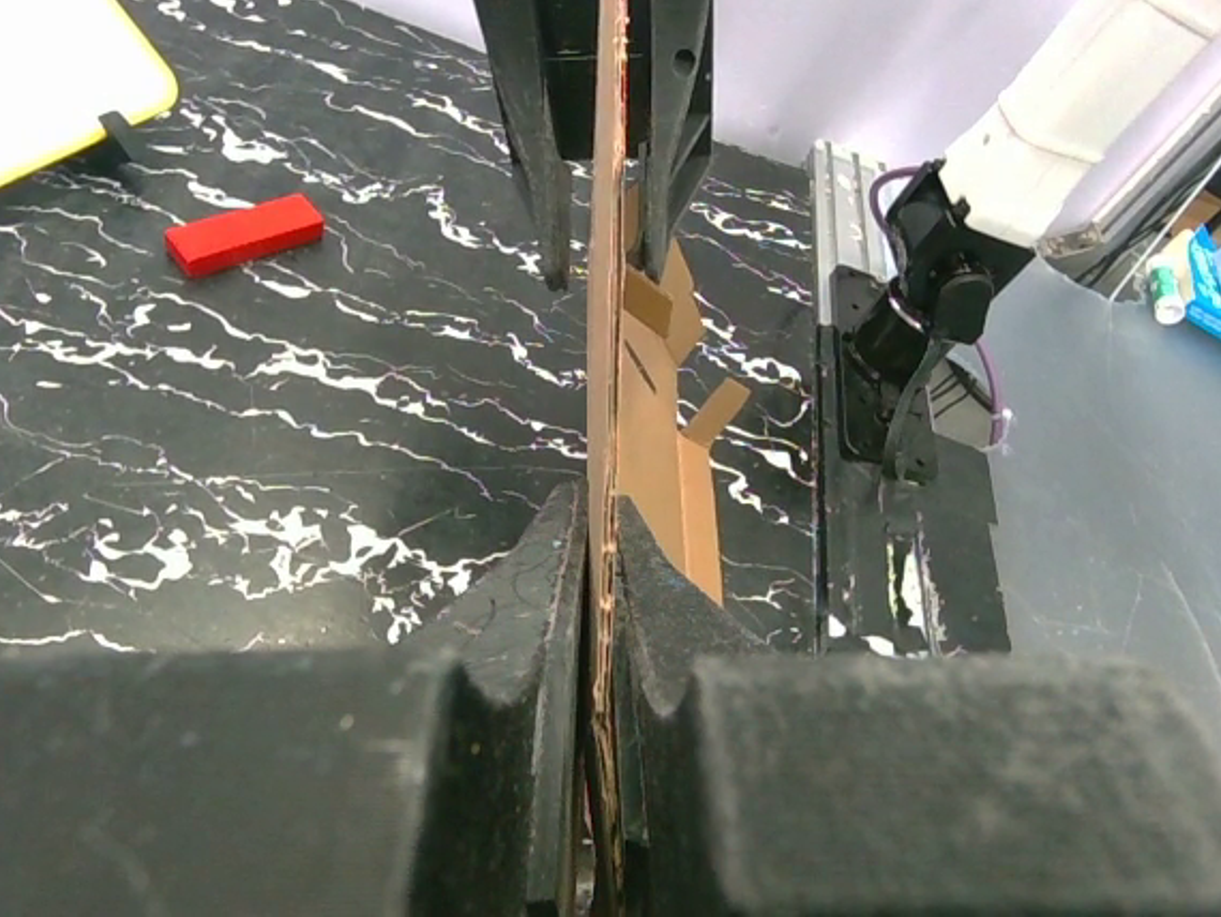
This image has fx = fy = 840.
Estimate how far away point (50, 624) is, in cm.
33.9
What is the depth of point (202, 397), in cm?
42.7
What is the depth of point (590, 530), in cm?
12.3
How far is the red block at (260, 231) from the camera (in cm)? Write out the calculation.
Real size ≈ 8.9 cm
Edges: (172, 256), (320, 214)
Size in pixels = √((320 − 172)² + (256 − 214)²) = 154 px
Distance from the camera = focal length × real size / size in pixels = 840 × 8.9 / 154 = 48.5 cm
